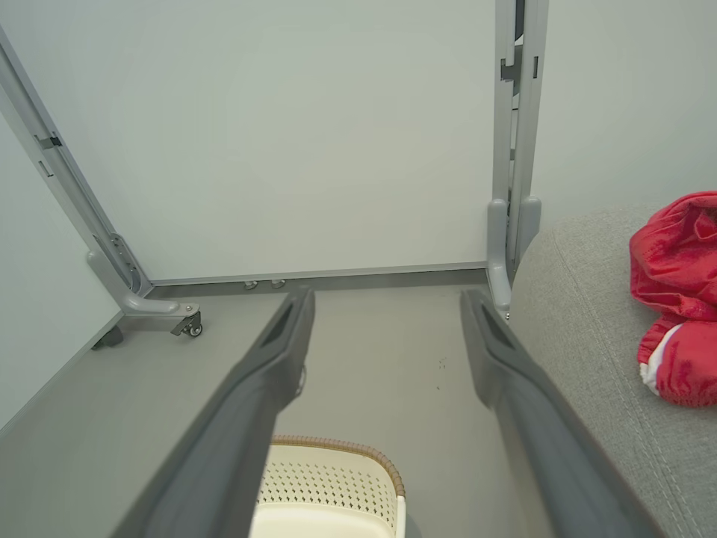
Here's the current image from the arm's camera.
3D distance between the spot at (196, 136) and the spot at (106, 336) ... 0.582 meters
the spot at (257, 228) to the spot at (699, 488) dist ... 0.862 meters
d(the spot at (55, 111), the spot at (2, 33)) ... 0.165 meters
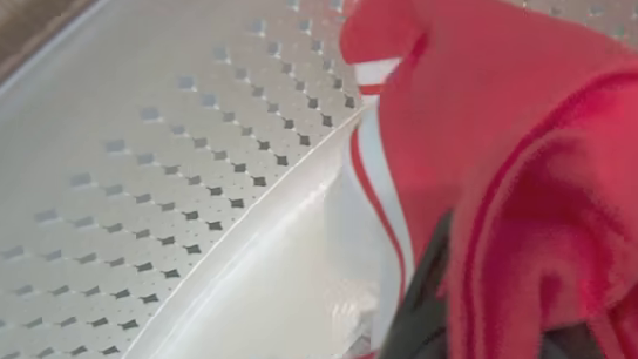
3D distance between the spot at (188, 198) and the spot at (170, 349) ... 0.083 meters
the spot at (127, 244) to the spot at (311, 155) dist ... 0.078 meters
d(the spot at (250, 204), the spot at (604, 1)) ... 0.152 meters
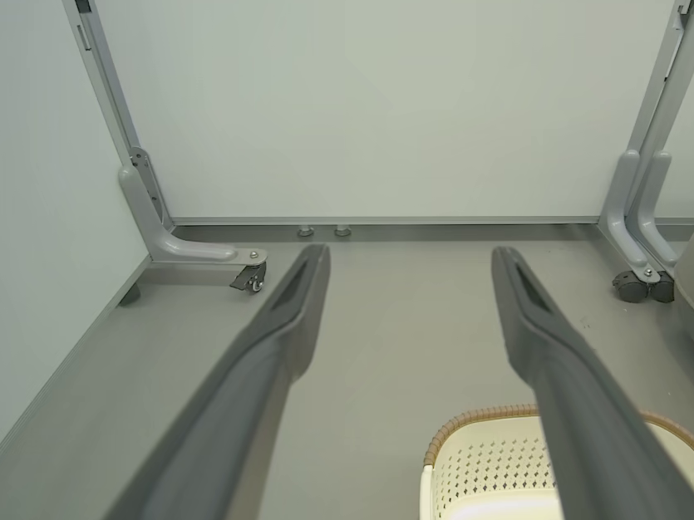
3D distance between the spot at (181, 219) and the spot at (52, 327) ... 0.364 meters
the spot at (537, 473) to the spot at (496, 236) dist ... 0.556 meters
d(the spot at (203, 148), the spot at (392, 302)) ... 0.464 meters
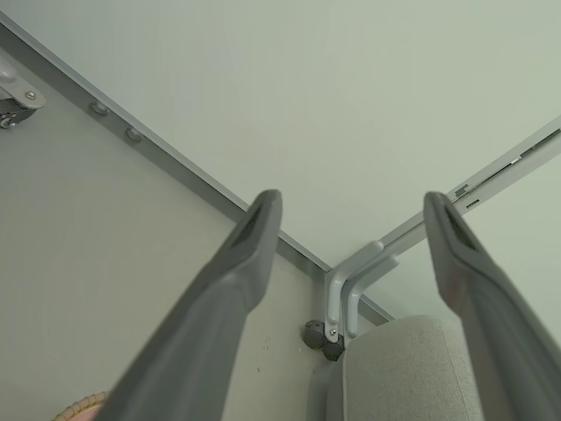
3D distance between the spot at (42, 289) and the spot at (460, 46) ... 0.790 meters
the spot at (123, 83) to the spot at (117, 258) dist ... 0.335 meters
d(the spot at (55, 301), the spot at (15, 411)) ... 0.143 meters
